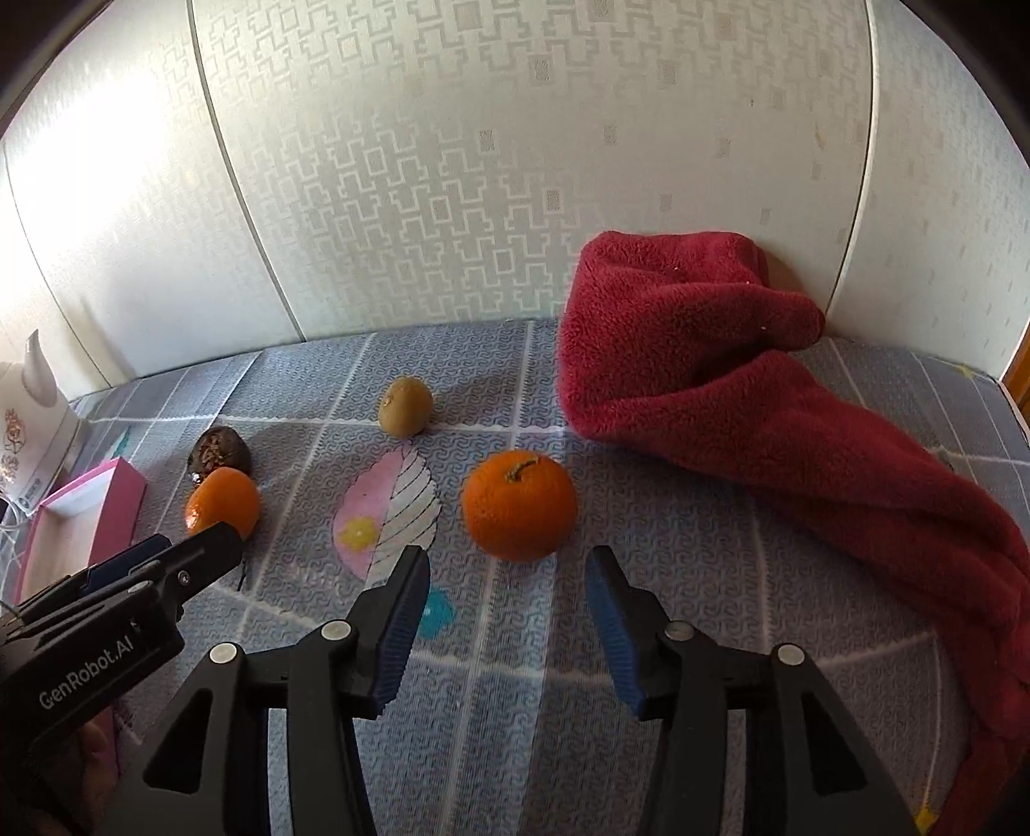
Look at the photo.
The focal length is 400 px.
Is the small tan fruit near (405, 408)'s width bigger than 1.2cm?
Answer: Yes.
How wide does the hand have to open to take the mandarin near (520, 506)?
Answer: Approximately 3.7cm.
